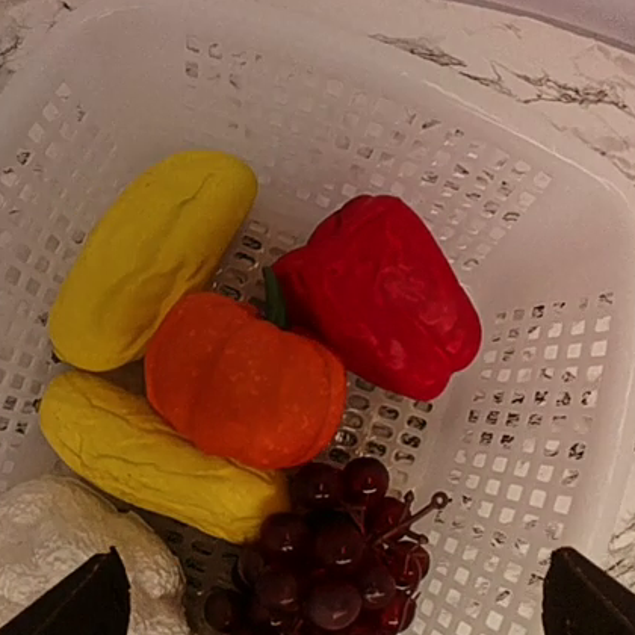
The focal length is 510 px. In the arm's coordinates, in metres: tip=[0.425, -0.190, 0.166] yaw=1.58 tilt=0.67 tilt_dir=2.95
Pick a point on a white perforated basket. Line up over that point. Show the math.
White perforated basket: at (148, 76)
Spot straight below the gripper: (294, 513)
Error right in the picture ≈ -0.063 m
Error up in the picture ≈ 0.173 m
Picture right, in the arm's axes = (cos(yaw), sin(yaw)) = (cos(1.58), sin(1.58)) = (-0.009, 1.000)
Picture up, in the arm's axes = (-sin(yaw), cos(yaw)) = (-1.000, -0.009)
Move = error right · picture right + error up · picture up = -0.063 · (-0.009, 1.000) + 0.173 · (-1.000, -0.009) = (-0.172, -0.065) m
Target = tip + move = (0.425, -0.190) + (-0.172, -0.065) = (0.253, -0.255) m
Distance to move = √((-0.172)² + (-0.065)²) = 0.184 m
Lined up before moving (within 0.02 m)? 0.184 ≥ 0.02, so no
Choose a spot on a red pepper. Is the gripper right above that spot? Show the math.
Red pepper: at (374, 289)
Spot straight below the gripper: (294, 513)
Error right in the picture ≈ 0.030 m
Error up in the picture ≈ 0.087 m
Picture right, in the arm's axes = (cos(yaw), sin(yaw)) = (cos(1.58), sin(1.58)) = (-0.009, 1.000)
Picture up, in the arm's axes = (-sin(yaw), cos(yaw)) = (-1.000, -0.009)
Move = error right · picture right + error up · picture up = 0.030 · (-0.009, 1.000) + 0.087 · (-1.000, -0.009) = (-0.087, 0.029) m
Target = tip + move = (0.425, -0.190) + (-0.087, 0.029) = (0.338, -0.161) m
Distance to move = √((-0.087)² + 0.029²) = 0.092 m
Lined up (within 0.02 m)? 0.092 ≥ 0.02, so no
